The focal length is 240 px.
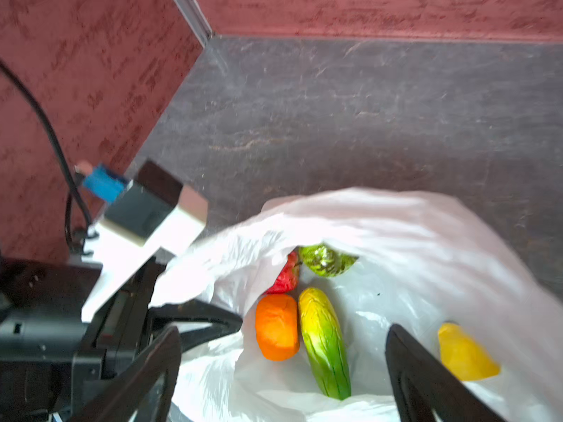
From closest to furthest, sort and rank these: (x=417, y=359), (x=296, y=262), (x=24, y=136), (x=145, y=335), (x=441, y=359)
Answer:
1. (x=417, y=359)
2. (x=145, y=335)
3. (x=441, y=359)
4. (x=296, y=262)
5. (x=24, y=136)

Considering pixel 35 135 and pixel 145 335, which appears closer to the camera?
pixel 145 335

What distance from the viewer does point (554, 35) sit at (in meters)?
0.358

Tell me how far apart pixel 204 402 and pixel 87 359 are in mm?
100

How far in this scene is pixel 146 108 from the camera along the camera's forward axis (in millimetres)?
645

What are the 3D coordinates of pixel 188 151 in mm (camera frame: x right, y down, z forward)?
(-216, -128, 544)

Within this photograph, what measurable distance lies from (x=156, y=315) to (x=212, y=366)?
2.73 inches

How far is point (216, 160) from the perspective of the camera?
0.506 m

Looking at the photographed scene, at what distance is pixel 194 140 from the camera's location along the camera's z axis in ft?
1.813

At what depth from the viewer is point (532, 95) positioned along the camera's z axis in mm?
340

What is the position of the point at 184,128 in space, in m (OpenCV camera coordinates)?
(-0.239, -0.189, 0.579)

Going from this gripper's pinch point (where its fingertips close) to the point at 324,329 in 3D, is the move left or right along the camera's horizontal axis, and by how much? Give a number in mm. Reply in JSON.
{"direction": "right", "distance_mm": 52}

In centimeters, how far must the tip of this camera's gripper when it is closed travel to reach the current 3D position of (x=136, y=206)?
10.1

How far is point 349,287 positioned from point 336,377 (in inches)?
4.10

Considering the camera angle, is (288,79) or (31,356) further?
(288,79)

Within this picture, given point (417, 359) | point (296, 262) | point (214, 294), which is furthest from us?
point (296, 262)

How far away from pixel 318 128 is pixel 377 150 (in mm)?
116

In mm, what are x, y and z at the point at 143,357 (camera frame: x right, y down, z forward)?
(-45, 44, 77)

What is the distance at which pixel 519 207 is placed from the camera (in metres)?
0.300

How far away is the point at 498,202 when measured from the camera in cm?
31.0

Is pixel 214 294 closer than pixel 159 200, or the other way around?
pixel 159 200

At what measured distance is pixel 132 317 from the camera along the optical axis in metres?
0.152

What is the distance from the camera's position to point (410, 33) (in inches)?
17.69

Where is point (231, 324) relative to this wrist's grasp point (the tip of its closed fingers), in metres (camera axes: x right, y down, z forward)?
(-0.042, 0.038, 0.101)

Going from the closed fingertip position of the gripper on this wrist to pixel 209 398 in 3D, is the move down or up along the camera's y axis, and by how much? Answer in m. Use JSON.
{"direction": "down", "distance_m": 0.090}

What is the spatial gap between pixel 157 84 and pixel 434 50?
0.662m

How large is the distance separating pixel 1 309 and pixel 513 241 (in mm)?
472
